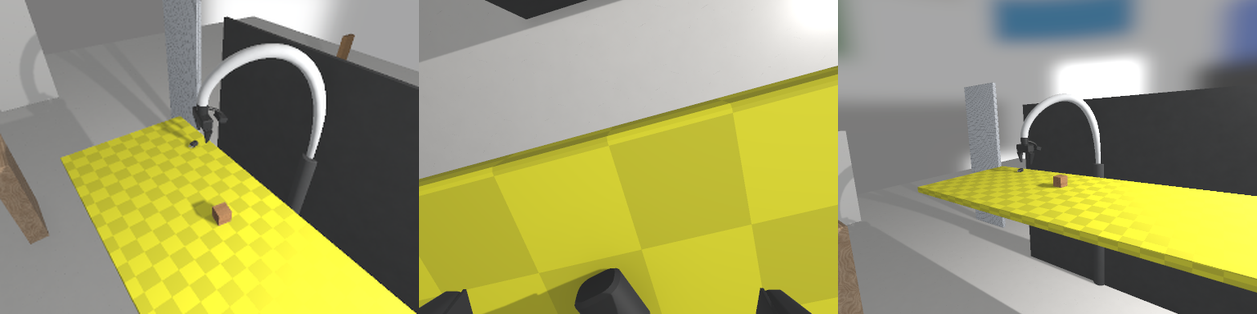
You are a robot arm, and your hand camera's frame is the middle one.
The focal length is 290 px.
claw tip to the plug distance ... 43 mm
